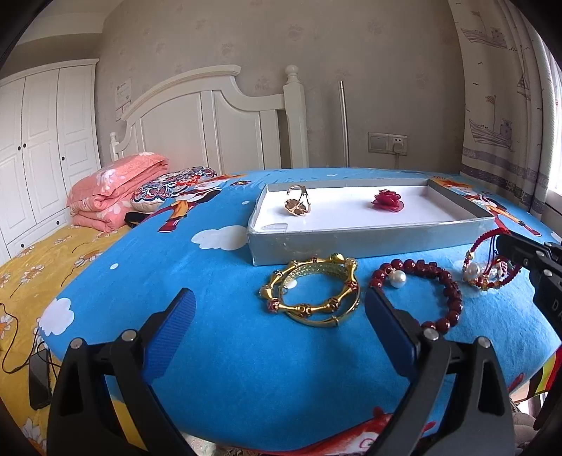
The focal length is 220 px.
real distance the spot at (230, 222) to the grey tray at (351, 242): 17.1 centimetres.
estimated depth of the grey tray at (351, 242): 18.1 centimetres.
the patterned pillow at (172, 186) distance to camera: 67.9 centimetres.
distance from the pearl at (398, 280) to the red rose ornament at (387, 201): 15.9 centimetres.
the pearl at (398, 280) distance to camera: 14.5 centimetres.
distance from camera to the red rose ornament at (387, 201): 27.1 centimetres.
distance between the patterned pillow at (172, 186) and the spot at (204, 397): 72.4 centimetres.
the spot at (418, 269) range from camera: 15.3 centimetres.
